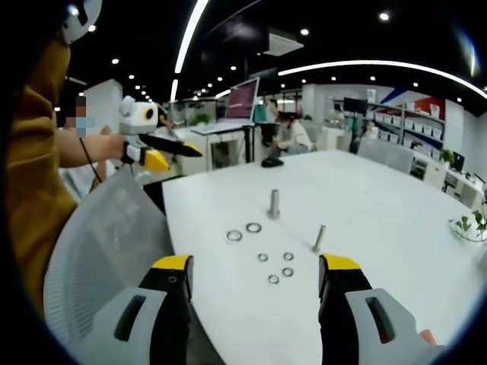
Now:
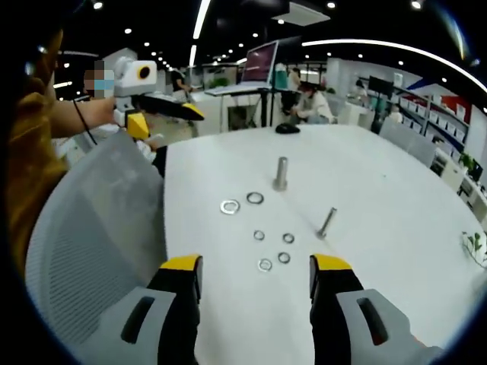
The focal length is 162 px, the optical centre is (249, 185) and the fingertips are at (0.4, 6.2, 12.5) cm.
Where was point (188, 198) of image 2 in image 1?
[192, 231]
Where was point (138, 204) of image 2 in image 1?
[143, 242]
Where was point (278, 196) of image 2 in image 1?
[273, 224]
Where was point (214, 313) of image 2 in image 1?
[224, 327]
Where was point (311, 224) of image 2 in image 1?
[306, 242]
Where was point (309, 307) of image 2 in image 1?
[318, 307]
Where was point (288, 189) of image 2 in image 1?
[281, 217]
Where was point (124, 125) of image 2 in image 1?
[139, 159]
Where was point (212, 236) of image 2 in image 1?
[221, 262]
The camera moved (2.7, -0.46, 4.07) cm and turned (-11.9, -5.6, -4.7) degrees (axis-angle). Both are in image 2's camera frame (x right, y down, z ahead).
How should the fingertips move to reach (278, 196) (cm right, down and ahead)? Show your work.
Match in image 1: (273, 224)
Lens distortion: small
With the camera's turn undone = (273, 224) rotated by (11.9, 5.6, 4.7) degrees = (287, 192)
Shift in x = 287 − 278 = 9 px, too small to triangulate
Estimated depth ≈ 30.4 cm
Right of the camera = (x − centre x) × depth ÷ focal length = (278 − 249) × 30.4 ÷ 162 = 5.4 cm
Down from the camera = (y − centre y) × depth ÷ focal length = (196 − 185) × 30.4 ÷ 162 = 2.1 cm
Offset = (right, down, depth) − fingertips = (5.4, 2.1, 30.4) − (0.4, 6.2, 12.5) = (5.0, -4.1, 17.9) cm
Between the fingers? no
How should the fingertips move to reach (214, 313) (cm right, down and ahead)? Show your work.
Match in image 1: (224, 327)
Lens distortion: too large to triangulate
Estimated depth ≈ 13.8 cm
Right of the camera ≈ -3.9 cm
Down from the camera ≈ 14.5 cm
Offset = (right, down, depth) − fingertips = (-3.9, 14.5, 13.8) − (0.4, 6.2, 12.5) = (-4.3, 8.3, 1.3) cm
Between the fingers? no
